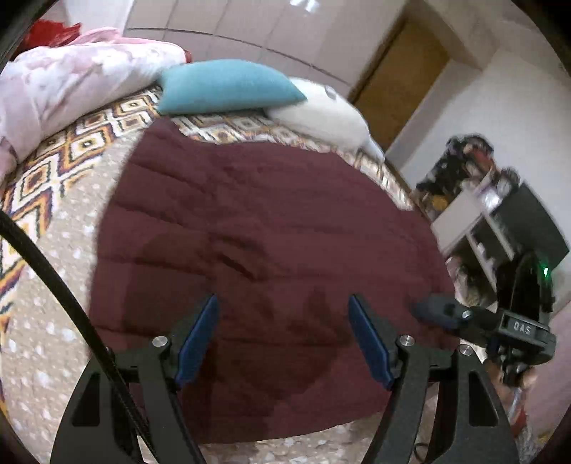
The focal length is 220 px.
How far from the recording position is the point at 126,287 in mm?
116

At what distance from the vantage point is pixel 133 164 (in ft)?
0.513

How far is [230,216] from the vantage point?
0.185 m

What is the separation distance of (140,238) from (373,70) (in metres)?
2.818

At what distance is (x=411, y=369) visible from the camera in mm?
54

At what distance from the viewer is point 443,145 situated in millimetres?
1919

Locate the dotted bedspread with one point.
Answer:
(53, 321)

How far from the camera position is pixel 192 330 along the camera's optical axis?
7.8cm

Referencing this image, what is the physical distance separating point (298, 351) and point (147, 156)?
0.210m

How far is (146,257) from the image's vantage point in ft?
0.437

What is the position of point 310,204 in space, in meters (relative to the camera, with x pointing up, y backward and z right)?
(0.035, -0.221, 0.027)

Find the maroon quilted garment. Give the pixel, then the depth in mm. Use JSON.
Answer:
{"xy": [264, 250], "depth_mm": 173}

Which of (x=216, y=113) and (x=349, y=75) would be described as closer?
(x=216, y=113)

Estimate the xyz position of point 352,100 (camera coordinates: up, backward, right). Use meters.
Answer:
(1.657, -2.166, 0.823)

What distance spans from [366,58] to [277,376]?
2.139m

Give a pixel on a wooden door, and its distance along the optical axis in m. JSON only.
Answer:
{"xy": [399, 82], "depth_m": 1.925}

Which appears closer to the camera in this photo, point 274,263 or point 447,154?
point 274,263

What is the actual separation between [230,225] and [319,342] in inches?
4.58

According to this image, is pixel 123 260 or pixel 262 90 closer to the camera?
pixel 123 260

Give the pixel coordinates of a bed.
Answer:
[53,228]

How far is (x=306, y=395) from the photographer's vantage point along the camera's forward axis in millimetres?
122
